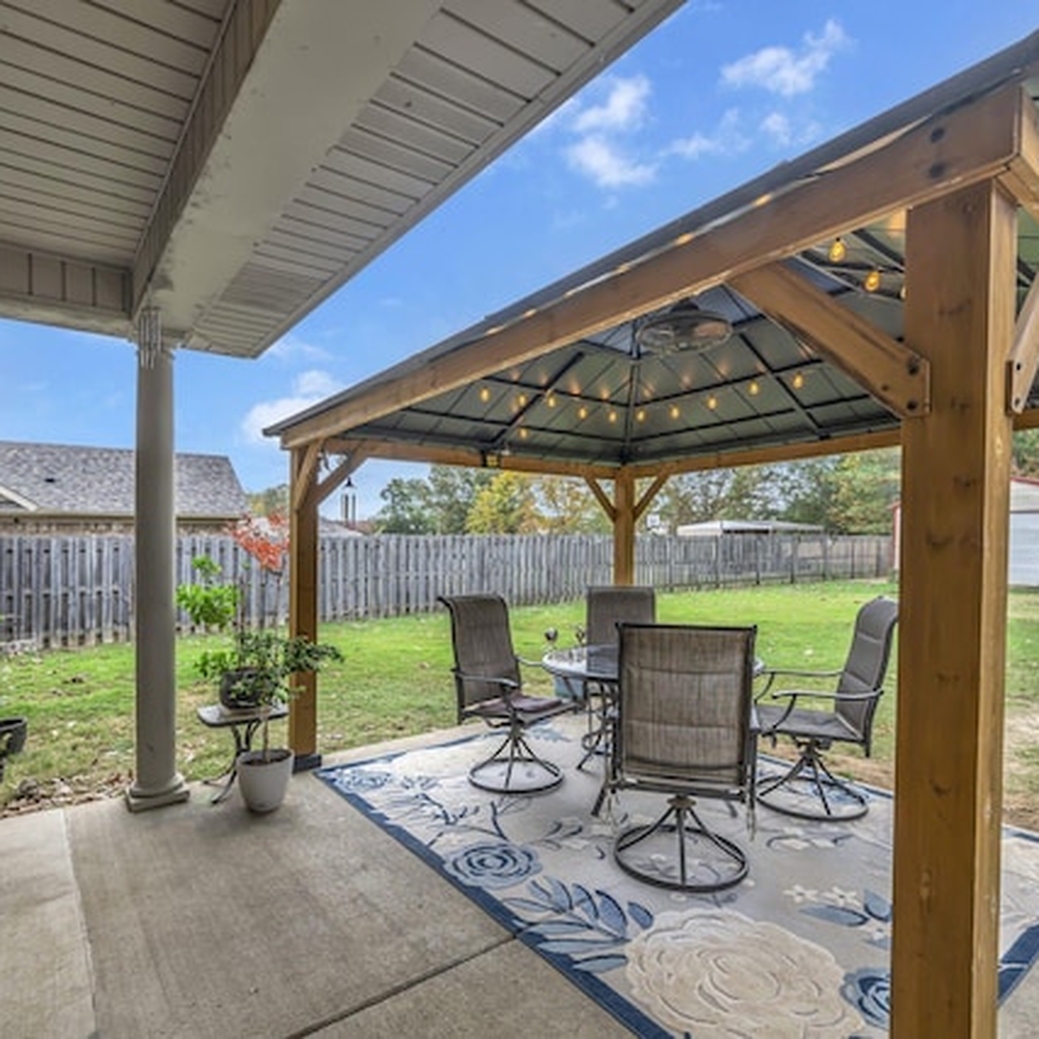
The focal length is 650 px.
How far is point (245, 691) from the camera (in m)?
3.78
